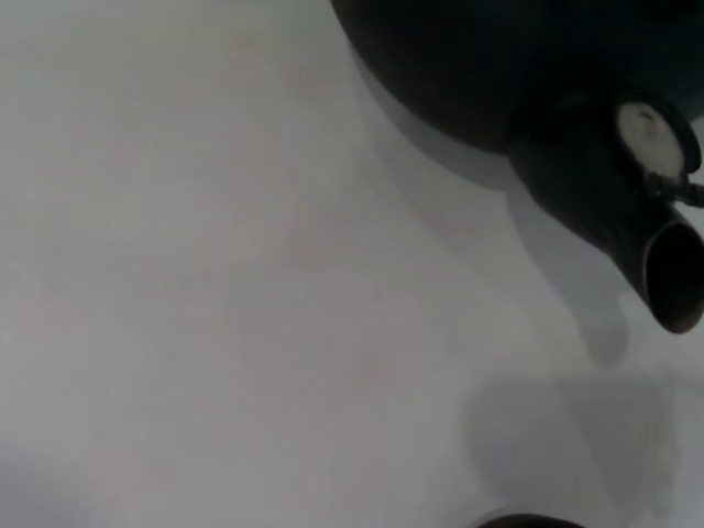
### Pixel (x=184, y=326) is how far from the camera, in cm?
20 centimeters

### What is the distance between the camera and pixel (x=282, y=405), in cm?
20 centimeters

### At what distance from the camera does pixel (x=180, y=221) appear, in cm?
20 centimeters

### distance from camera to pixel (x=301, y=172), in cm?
21 centimeters

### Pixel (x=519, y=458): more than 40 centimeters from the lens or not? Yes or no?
No

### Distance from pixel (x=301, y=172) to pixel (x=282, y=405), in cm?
7 centimeters

